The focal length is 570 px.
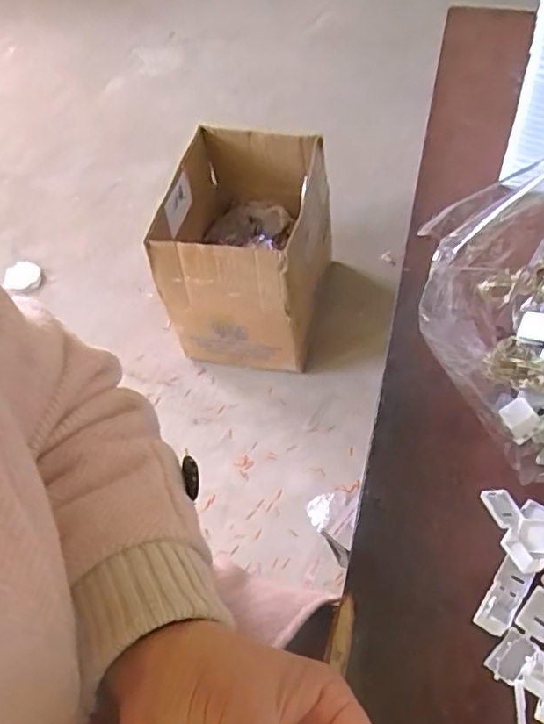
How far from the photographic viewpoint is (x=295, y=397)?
128.2 centimetres

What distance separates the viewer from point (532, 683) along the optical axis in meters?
0.24

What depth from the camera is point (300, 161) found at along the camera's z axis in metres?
1.33

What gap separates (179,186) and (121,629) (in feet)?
3.89

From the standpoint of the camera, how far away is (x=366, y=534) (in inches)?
13.02

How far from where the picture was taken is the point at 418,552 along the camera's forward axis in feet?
1.03

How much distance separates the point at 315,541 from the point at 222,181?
2.852 feet

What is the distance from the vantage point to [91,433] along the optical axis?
32.8cm

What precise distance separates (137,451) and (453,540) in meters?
0.19

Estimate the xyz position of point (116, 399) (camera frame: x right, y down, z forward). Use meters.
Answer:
(-0.088, 0.028, 0.356)

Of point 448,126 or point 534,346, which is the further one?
point 448,126

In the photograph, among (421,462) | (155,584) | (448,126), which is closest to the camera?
(155,584)

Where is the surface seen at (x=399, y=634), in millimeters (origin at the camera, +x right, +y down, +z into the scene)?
(69, 149, 282)

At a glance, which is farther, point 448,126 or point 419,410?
point 448,126

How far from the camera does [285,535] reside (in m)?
1.07

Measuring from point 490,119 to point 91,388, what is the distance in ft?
1.36

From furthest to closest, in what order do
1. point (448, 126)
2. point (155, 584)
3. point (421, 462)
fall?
point (448, 126) → point (421, 462) → point (155, 584)

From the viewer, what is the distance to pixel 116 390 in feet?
1.18

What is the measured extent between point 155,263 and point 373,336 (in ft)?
1.59

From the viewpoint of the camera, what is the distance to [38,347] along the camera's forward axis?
0.31 meters

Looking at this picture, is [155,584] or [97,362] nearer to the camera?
[155,584]

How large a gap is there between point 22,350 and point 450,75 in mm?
547

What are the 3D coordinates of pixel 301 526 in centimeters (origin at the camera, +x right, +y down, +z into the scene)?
(6.1, 33.1, 108.6)
